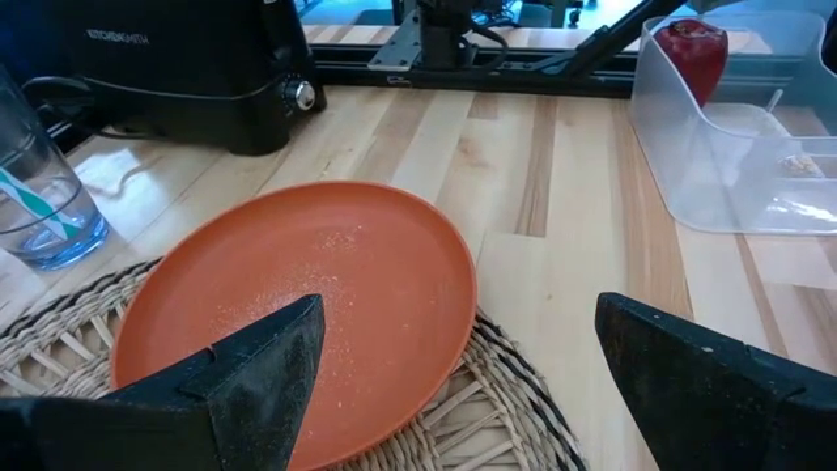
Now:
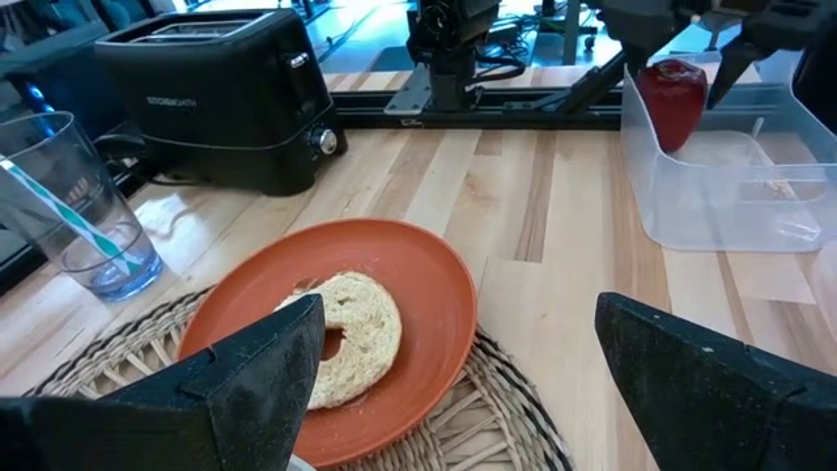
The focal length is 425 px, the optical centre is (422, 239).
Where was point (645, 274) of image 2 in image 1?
[658, 253]
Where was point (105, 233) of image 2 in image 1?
[36, 190]
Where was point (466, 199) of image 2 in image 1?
[459, 165]
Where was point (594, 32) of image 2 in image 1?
[579, 6]
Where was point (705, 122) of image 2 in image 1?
[718, 92]
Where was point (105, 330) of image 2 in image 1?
[35, 304]
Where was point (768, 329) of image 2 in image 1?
[794, 316]
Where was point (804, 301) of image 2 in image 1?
[831, 287]
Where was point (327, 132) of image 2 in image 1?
[304, 84]
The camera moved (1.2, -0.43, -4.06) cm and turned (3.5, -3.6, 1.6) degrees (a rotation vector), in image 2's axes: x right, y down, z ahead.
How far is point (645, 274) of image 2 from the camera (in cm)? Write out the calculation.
In image 1: (658, 253)
Lens distortion: small
Corrected for the turn = (658, 253) rotated by (-3.5, 3.6, -1.6) degrees = (696, 273)
Parallax in x = 696 − 645 = 51 px
Pixels from centre = 696 − 422 = 274 px
Depth = (focal length × move right − pixels from centre × move ahead) / parallax = (425 × 1.2 − 274 × (-4.06)) / 51 = (510 − (-1112.44)) / 51 = 1622.44 / 51 = 31.8 cm
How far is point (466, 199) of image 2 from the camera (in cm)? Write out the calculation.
In image 1: (459, 165)
Lens distortion: small
Corrected for the turn = (459, 165) rotated by (-3.5, 3.6, -1.6) degrees = (484, 190)
Parallax in x = 484 − 466 = 18 px
Pixels from centre = 484 − 422 = 62 px
Depth = (focal length × move right − pixels from centre × move ahead) / parallax = (425 × 1.2 − 62 × (-4.06)) / 18 = (510 − (-251.72)) / 18 = 761.72 / 18 = 42.3 cm
